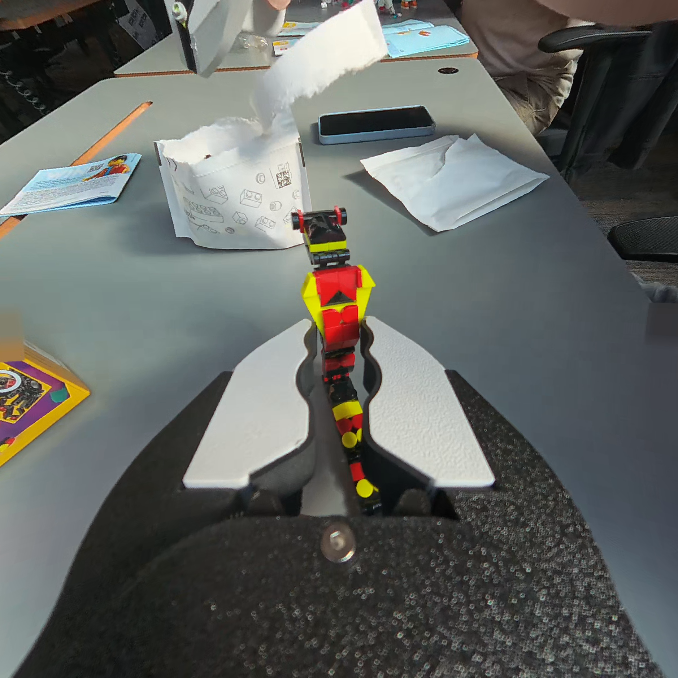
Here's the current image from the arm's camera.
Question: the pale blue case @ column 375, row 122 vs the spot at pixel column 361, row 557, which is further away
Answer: pale blue case @ column 375, row 122

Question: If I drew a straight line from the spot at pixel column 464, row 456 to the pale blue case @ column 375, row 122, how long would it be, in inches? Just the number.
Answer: 17.7

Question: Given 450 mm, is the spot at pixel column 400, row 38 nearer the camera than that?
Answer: no

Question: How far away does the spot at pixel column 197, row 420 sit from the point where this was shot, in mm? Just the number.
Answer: 78

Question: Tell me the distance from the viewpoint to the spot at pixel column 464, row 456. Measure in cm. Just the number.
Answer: 6.7

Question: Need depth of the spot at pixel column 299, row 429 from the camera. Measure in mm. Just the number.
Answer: 75

